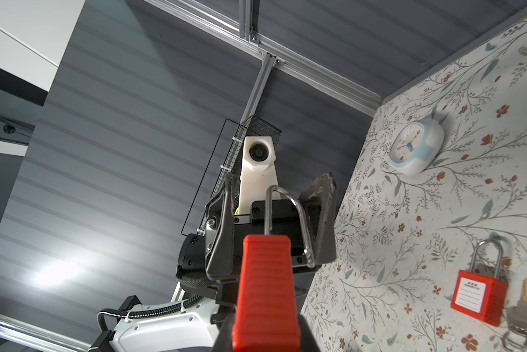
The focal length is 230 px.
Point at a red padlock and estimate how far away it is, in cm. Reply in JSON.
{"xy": [480, 292], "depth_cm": 24.7}
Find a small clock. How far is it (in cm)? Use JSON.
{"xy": [419, 140], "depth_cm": 41.0}
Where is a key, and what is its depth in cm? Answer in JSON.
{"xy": [523, 320], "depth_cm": 22.1}
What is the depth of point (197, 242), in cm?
28.1
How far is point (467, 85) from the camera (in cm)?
39.5
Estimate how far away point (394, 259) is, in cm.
41.3
